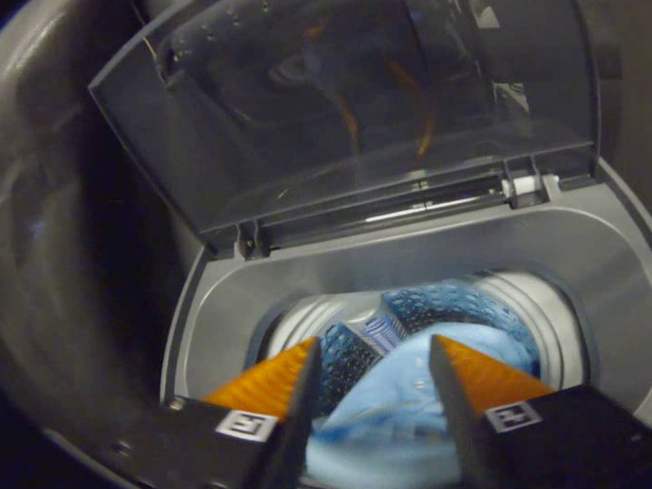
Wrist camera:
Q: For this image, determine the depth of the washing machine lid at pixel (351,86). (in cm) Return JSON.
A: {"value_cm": 14.2}
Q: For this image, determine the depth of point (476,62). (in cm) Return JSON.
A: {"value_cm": 11.6}
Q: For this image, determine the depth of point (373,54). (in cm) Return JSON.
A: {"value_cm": 12.4}
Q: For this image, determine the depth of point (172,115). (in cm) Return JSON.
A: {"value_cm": 16.4}
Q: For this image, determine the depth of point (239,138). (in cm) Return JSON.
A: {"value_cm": 17.8}
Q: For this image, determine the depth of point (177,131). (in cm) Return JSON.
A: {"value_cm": 17.5}
